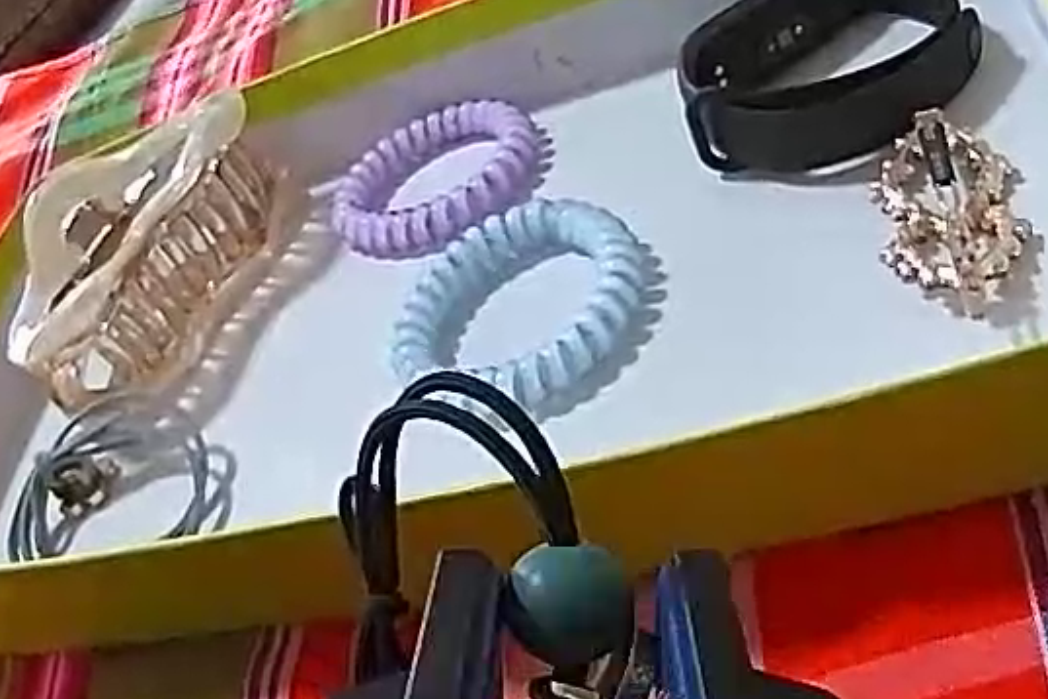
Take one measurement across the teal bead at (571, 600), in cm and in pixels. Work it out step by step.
Actual size ≈ 1.3 cm
Endpoints: (562, 546), (584, 667)
Size in pixels = √((584 - 562)² + (667 - 546)²) = 123 px
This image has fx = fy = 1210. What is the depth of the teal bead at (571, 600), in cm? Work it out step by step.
Depth = focal length · actual size / size in pixels = 1210 · 1.3 / 123 = 12.8 cm
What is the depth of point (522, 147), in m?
0.277
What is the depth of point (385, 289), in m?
0.269
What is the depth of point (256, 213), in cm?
29.9
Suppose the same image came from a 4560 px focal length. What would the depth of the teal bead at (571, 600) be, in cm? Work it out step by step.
Depth = focal length · actual size / size in pixels = 4560 · 1.3 / 123 = 48.2 cm
